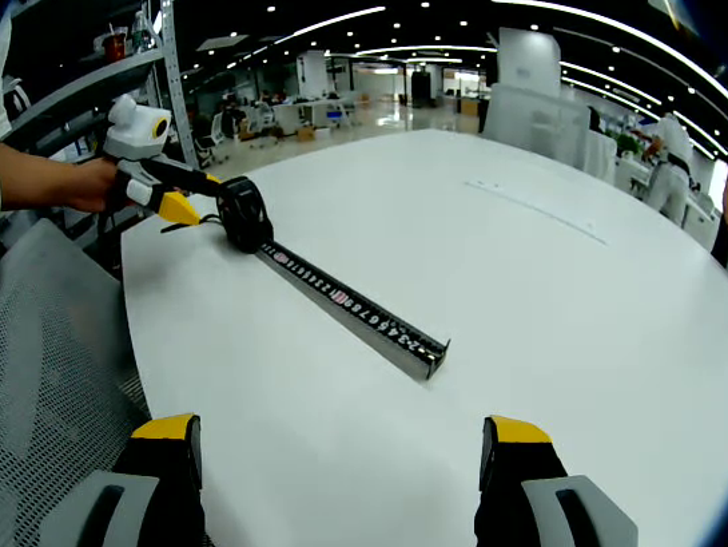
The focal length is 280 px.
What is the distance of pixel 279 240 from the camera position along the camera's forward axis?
1.154ft

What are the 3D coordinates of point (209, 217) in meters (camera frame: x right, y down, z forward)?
(-0.266, -0.098, 0.431)

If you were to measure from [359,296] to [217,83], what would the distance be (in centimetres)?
628.2

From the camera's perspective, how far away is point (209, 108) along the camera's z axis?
14.074 ft

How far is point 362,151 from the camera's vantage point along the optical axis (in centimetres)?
69.0

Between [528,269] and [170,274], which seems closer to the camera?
[528,269]

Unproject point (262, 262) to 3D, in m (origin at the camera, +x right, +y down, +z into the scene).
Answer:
(-0.118, -0.013, 0.314)

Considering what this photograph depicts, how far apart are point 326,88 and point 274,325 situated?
617.0cm

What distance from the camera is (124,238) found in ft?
1.428

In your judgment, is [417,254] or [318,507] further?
[417,254]

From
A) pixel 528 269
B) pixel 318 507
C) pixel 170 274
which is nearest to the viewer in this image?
pixel 318 507

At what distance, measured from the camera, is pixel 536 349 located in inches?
7.40

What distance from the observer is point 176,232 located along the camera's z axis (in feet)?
1.357

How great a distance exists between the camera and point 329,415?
0.527 ft

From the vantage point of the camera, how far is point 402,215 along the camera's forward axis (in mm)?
378

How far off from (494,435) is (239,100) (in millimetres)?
6255

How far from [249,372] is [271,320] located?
0.058 m

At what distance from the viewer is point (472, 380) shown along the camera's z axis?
175 mm

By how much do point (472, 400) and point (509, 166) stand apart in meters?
0.589

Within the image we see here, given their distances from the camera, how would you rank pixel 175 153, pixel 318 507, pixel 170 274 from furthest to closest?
1. pixel 175 153
2. pixel 170 274
3. pixel 318 507

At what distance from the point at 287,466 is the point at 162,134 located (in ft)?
1.206

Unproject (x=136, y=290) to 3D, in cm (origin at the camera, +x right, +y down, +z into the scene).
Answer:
(-30.0, 2.3, 28.7)

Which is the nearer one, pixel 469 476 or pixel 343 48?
pixel 469 476
